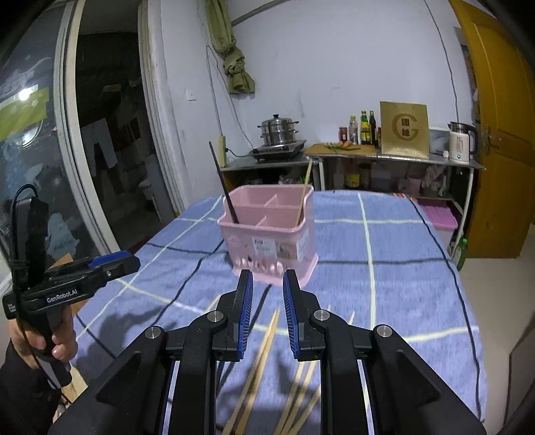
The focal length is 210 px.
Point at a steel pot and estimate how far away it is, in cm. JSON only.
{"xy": [277, 130], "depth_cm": 130.8}
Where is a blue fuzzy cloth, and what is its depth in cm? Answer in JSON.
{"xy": [381, 269], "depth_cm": 30.8}
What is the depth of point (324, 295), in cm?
29.1
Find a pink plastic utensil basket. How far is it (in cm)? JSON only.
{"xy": [266, 243], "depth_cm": 30.6}
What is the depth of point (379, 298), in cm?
25.7
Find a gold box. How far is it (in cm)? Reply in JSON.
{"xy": [404, 121], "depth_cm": 81.5}
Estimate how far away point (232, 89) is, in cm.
144.9
